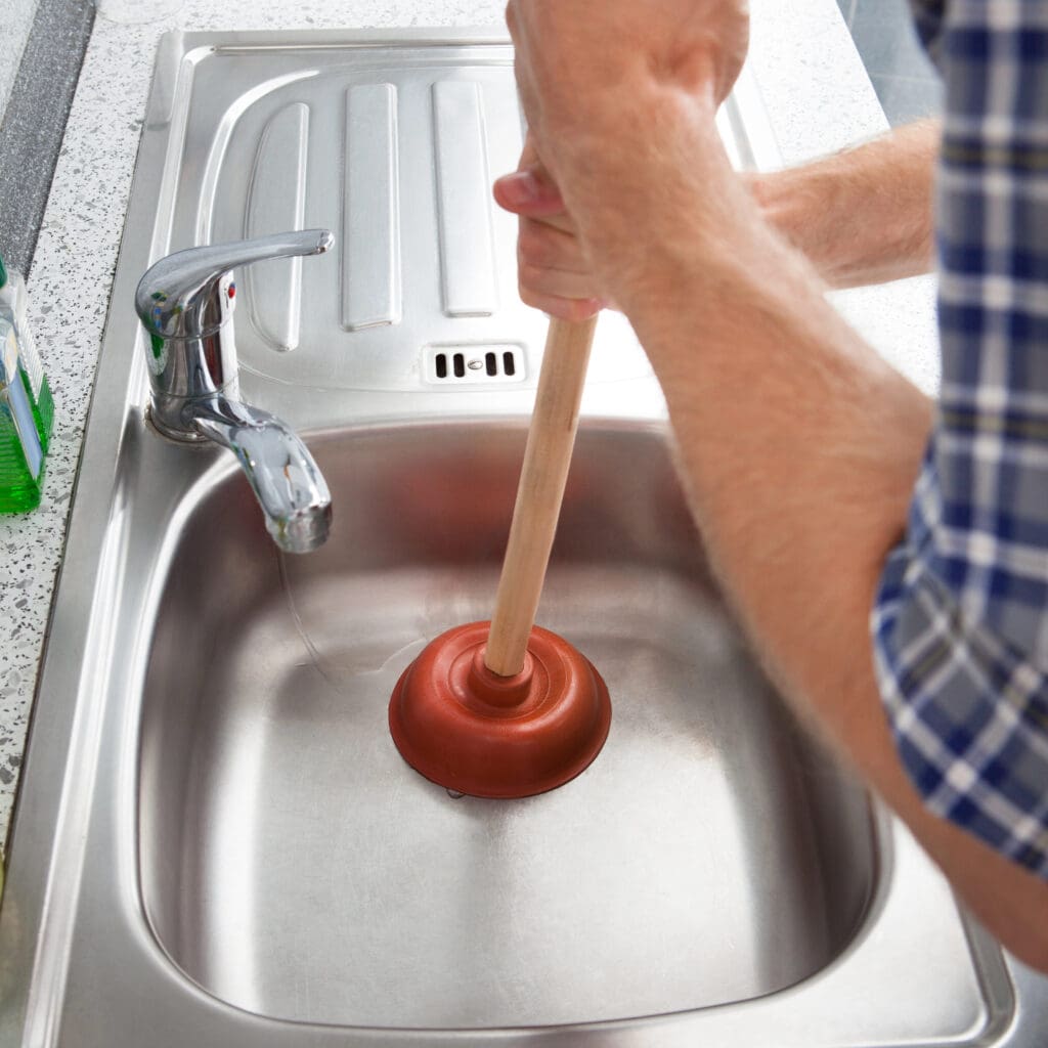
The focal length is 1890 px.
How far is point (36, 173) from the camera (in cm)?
125.3
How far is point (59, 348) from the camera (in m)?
1.15
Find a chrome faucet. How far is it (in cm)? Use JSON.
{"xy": [211, 381], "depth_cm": 107.6}
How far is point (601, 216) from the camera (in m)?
0.78
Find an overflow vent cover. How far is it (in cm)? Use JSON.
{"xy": [474, 363], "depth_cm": 117.8}
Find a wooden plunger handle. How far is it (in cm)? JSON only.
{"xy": [537, 492], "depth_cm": 100.1}
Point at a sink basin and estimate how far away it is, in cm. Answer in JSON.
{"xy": [432, 865], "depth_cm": 105.8}
